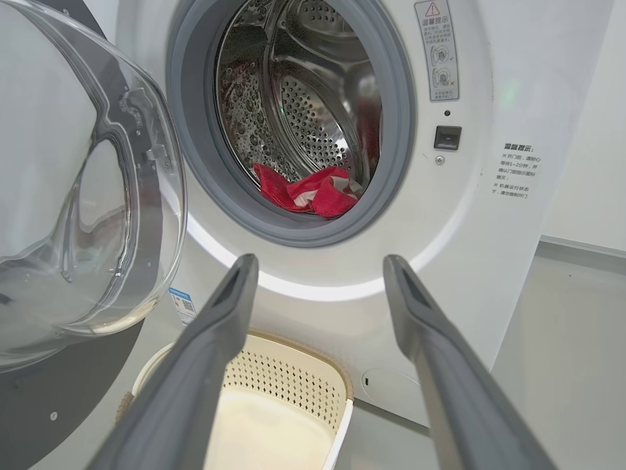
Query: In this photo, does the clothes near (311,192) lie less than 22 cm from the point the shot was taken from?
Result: nope
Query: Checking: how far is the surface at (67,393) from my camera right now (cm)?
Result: around 25.7 cm
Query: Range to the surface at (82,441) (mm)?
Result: around 486 mm
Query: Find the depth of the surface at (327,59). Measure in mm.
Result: around 637 mm
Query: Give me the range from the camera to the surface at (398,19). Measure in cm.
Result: around 25.6 cm
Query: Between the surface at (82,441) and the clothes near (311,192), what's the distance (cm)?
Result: around 53.2 cm
